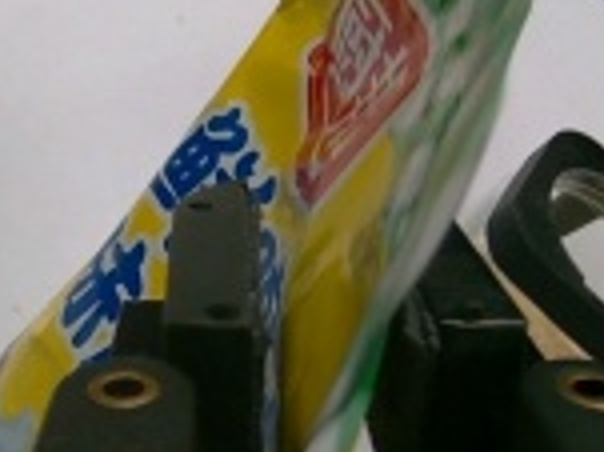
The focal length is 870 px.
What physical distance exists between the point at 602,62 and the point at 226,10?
25.2 cm

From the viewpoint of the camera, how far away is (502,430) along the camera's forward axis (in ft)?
0.269

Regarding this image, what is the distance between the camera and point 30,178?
28.7 cm

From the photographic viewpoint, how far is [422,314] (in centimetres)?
8.5

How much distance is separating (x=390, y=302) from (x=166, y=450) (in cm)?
3.0

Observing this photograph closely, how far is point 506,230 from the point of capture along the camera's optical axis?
275mm

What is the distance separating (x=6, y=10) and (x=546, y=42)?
310 mm

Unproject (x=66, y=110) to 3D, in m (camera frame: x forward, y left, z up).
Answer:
(0.310, 0.086, 0.042)

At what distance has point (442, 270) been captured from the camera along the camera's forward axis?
0.090 m

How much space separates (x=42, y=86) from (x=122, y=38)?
4.6 cm

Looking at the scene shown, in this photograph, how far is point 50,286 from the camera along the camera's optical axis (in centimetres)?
27.1

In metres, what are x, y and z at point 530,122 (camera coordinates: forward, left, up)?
(0.457, -0.114, 0.053)

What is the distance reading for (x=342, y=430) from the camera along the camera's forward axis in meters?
0.087

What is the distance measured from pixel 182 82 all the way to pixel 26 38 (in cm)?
6.3

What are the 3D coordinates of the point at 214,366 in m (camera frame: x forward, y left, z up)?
(0.080, 0.008, -0.013)

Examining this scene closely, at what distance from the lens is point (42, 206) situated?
28.4cm

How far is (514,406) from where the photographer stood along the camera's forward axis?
80 millimetres
